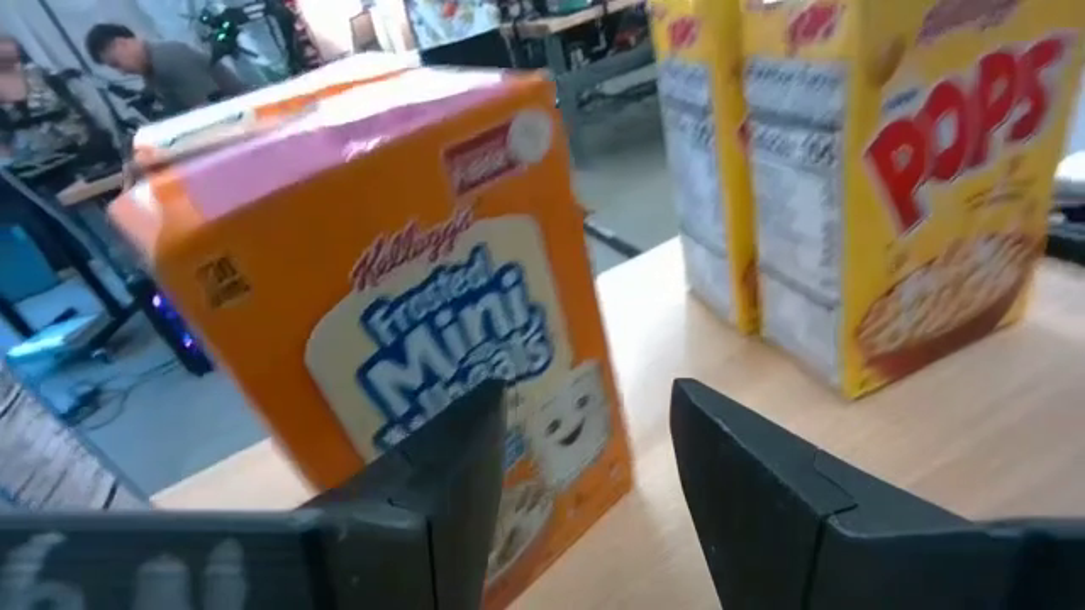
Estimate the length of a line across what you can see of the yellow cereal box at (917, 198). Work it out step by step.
Real size ≈ 8.3 cm
Edge pixels: (756, 198), (1050, 198)
Size in the image = 1050 - 756 = 294 px
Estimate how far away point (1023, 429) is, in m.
0.15
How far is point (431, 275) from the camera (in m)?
0.10
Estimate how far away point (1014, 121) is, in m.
0.14
